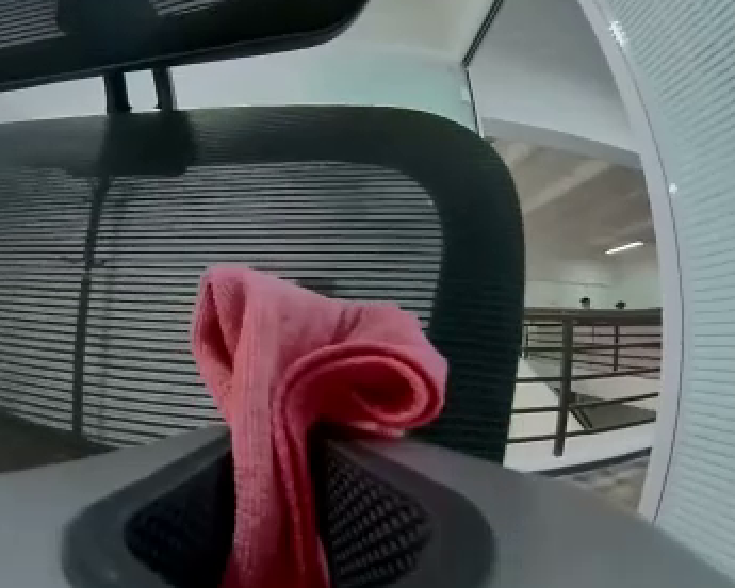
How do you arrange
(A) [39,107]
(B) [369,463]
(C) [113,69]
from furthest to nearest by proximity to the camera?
(A) [39,107]
(C) [113,69]
(B) [369,463]

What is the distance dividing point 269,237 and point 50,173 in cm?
17.1

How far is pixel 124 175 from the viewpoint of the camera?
0.503 feet

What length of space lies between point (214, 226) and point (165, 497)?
5.33 inches

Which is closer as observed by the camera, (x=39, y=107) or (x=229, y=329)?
(x=229, y=329)

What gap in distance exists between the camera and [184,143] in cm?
16.9

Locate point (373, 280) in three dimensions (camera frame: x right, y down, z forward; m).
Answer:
(0.003, -0.007, 0.162)

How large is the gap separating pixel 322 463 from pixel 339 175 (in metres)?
0.147

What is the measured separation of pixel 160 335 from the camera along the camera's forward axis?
131mm

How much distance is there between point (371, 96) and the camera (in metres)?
1.560

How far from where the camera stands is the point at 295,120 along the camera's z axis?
0.187 m

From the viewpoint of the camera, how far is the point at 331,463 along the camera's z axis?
86 mm

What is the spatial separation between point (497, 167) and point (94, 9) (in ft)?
0.932

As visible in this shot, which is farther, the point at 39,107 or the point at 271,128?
the point at 39,107

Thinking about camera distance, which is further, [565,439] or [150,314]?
[565,439]

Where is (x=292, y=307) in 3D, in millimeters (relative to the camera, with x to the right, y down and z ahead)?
(-22, 4, 96)

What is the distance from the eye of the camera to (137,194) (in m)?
0.151

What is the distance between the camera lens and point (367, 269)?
0.163 metres

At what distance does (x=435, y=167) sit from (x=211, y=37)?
149 millimetres

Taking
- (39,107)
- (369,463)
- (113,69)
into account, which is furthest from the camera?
(39,107)

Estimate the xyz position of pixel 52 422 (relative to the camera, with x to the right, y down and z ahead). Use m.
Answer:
(-0.146, 0.068, 0.103)

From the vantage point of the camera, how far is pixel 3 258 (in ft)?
0.384

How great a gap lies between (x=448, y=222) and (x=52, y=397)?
0.226 meters
